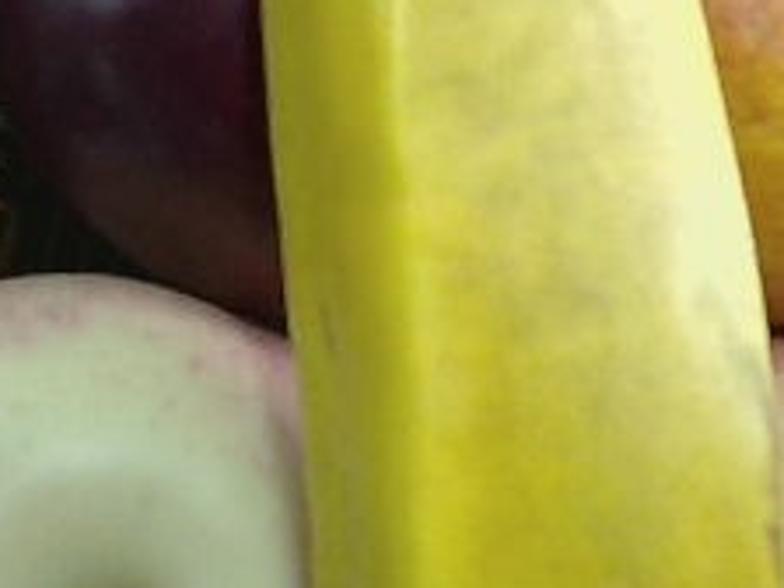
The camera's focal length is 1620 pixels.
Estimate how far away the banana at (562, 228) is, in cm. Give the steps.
True size ≈ 4.2 cm
Endpoints: (282, 244), (747, 218)
Apparent size = √((747 - 282)² + (244 - 218)²) = 466 px
Depth = focal length × true size / apparent size = 1620 × 4.2 / 466 = 14.6 cm
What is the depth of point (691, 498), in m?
0.135
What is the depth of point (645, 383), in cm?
13.6
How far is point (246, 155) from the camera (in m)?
0.178
